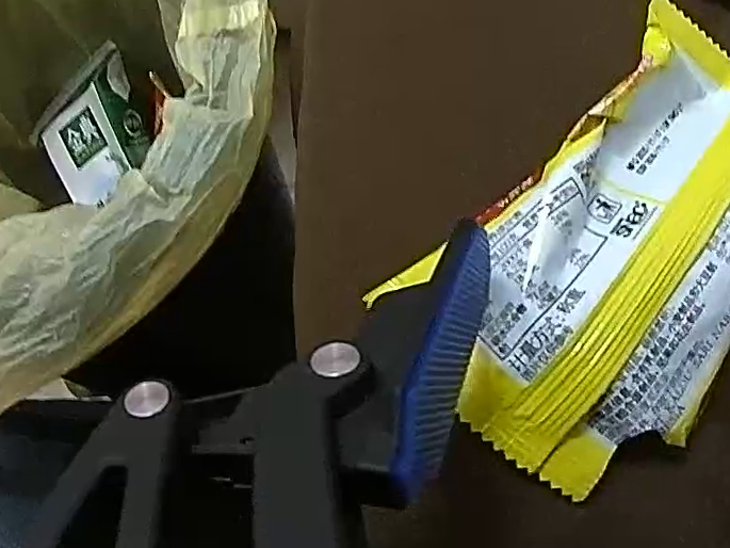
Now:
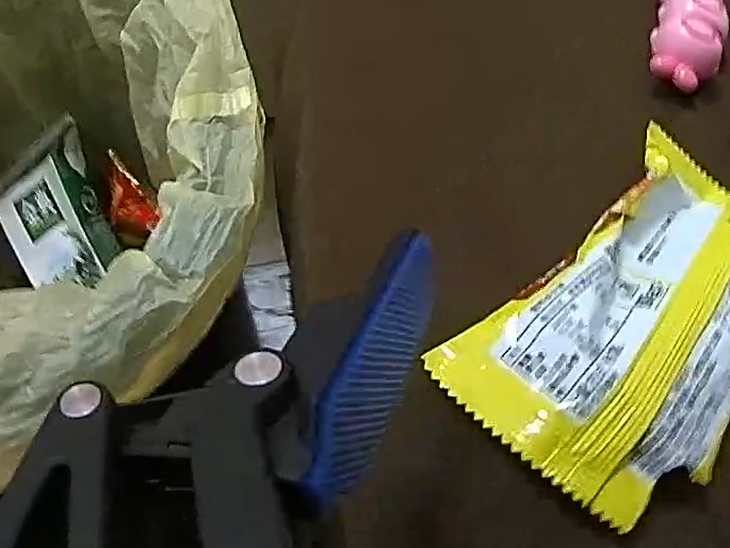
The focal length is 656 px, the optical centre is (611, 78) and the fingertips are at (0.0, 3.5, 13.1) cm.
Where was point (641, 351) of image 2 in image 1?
[606, 297]
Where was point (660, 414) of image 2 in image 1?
[624, 372]
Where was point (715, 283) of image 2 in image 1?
[714, 204]
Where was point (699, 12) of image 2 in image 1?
out of view
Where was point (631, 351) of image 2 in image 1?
[593, 297]
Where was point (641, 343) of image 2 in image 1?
[607, 287]
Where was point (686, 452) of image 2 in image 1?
[656, 414]
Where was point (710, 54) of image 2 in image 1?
out of view
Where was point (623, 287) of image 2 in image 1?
[602, 207]
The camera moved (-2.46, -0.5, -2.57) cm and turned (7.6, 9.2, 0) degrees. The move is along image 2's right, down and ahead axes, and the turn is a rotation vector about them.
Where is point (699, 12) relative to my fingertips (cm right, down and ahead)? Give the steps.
In image 1: out of view, so can't triangulate
Depth by eye ≈ 29.0 cm
Right of the camera = (x - centre x) × depth / focal length = (699 - 611) × 29.0 / 656 = 3.9 cm
Down from the camera = (y - centre y) × depth / focal length = (12 - 78) × 29.0 / 656 = -2.9 cm
Offset = (right, down, depth) - fingertips = (3.9, -2.9, 29.0) - (0.0, 3.5, 13.1) = (3.9, -6.4, 15.9) cm
Is that point where the fingertips would close? no
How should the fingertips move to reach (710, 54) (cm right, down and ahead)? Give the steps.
In image 1: out of view, so can't triangulate
Depth by eye ≈ 27.9 cm
Right of the camera = (x - centre x) × depth / focal length = (710 - 611) × 27.9 / 656 = 4.2 cm
Down from the camera = (y - centre y) × depth / focal length = (54 - 78) × 27.9 / 656 = -1.0 cm
Offset = (right, down, depth) - fingertips = (4.2, -1.0, 27.9) - (0.0, 3.5, 13.1) = (4.2, -4.5, 14.8) cm
Is that point where the fingertips would close? no
